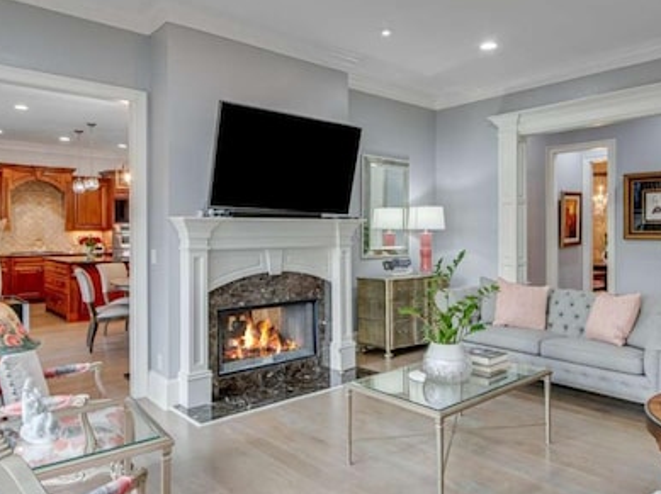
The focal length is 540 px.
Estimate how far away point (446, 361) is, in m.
3.104
